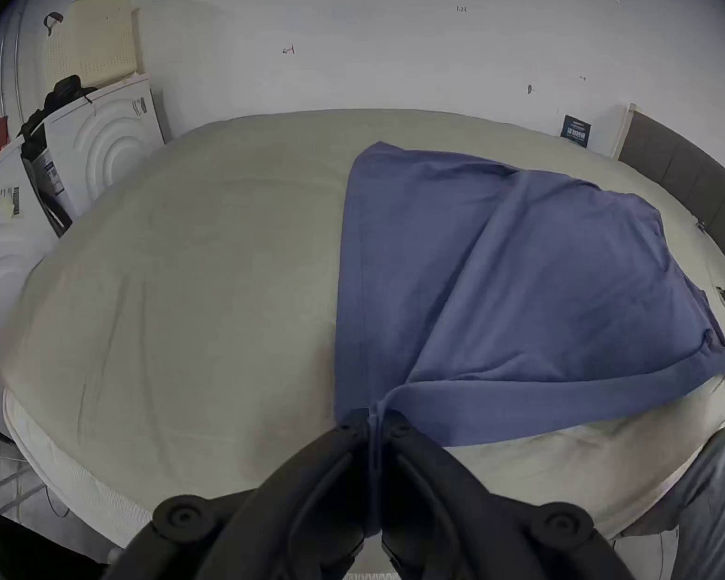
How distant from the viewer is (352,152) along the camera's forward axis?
0.433 metres

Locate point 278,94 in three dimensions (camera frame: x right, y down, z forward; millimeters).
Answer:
(-347, -790, 847)

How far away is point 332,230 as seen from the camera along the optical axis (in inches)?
10.52

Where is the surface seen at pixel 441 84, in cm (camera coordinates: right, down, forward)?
(29.3, -81.0, 80.0)

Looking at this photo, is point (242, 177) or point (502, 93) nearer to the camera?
point (242, 177)

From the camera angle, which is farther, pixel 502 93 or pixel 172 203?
pixel 502 93

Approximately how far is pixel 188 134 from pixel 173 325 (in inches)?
39.39

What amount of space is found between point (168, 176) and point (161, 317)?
453mm

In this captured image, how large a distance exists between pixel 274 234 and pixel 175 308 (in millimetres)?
125

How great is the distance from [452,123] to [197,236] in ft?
2.531

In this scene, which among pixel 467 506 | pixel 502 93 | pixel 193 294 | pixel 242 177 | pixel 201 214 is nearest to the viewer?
pixel 467 506

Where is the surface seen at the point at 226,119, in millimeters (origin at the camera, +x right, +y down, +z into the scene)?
(-598, -745, 903)

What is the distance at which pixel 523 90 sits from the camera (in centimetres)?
75.8

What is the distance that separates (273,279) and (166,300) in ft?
0.381

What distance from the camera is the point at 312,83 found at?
0.822m

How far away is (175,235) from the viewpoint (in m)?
0.286

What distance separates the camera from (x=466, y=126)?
660mm

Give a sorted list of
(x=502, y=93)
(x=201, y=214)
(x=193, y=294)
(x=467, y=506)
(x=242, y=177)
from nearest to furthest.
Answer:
(x=467, y=506) < (x=193, y=294) < (x=201, y=214) < (x=242, y=177) < (x=502, y=93)

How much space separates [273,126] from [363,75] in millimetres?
447

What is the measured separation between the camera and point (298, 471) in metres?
0.065

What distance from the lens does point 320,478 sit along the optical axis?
6.4cm

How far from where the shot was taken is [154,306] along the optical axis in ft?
0.688
